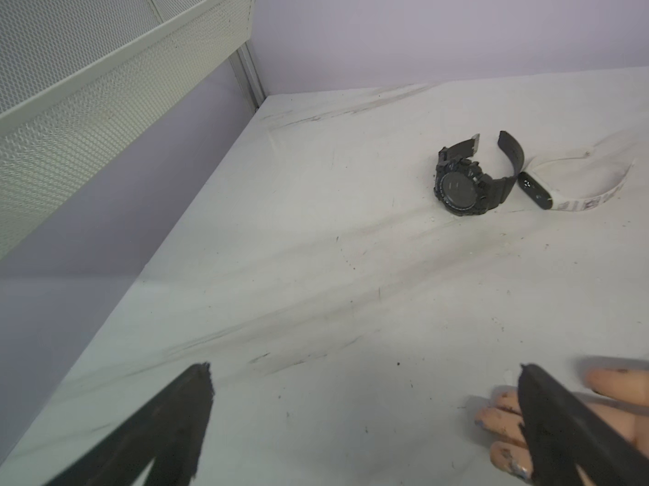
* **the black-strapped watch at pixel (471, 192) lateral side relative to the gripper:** right
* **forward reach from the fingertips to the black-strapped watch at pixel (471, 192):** 20 cm
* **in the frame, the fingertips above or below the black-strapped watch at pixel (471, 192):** below
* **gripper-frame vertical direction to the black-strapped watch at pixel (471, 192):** down
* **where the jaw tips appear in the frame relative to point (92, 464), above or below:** above
